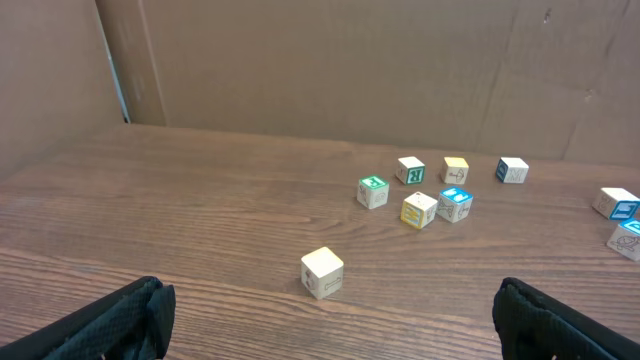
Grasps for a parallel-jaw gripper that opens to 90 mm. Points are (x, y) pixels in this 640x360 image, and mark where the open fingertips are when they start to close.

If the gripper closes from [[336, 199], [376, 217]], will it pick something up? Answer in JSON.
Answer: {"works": false, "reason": "misses"}

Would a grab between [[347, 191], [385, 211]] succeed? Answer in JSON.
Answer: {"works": true}

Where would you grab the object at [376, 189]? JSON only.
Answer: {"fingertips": [[349, 194], [394, 200]]}

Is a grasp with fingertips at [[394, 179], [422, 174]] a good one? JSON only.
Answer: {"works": true}

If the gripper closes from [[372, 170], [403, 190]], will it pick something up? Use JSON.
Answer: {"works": false, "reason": "misses"}

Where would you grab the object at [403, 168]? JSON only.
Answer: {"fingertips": [[393, 167], [423, 187]]}

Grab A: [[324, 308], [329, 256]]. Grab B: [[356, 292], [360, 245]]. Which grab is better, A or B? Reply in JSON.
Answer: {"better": "A", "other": "misses"}

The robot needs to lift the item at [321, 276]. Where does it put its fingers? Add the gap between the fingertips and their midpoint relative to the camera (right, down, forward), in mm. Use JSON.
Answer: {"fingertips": [[298, 265], [341, 299]], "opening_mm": 58, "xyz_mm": [-3, 95, 309]}

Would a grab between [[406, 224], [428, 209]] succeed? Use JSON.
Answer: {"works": true}

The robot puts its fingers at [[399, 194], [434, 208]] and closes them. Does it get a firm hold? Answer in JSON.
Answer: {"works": false, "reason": "misses"}

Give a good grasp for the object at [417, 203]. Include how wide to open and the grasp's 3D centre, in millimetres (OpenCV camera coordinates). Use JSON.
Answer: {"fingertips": [[398, 209], [436, 225]], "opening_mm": 51, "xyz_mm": [118, 44, 402]}

